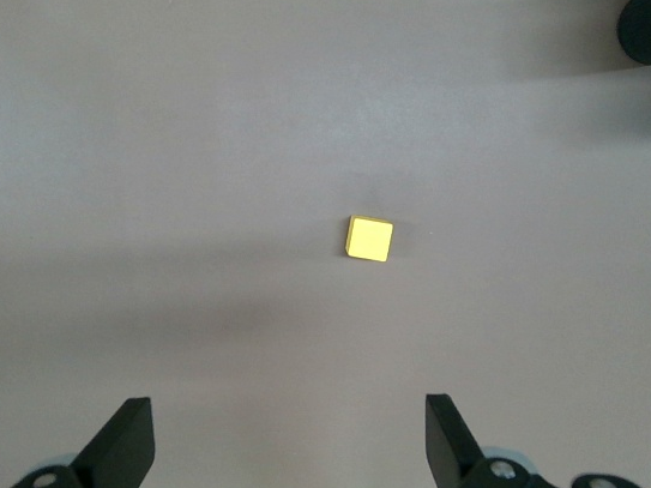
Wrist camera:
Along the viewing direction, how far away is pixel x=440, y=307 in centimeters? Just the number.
66.1
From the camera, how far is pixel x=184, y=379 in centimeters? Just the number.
66.8
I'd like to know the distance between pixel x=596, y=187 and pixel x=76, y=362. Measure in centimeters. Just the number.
77.3
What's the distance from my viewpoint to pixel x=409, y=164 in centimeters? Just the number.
62.8
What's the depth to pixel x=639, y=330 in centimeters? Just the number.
67.4
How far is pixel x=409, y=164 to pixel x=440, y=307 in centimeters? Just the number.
20.6
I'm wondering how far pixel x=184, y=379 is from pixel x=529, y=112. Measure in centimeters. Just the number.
60.8
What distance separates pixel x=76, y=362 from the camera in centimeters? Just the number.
66.1
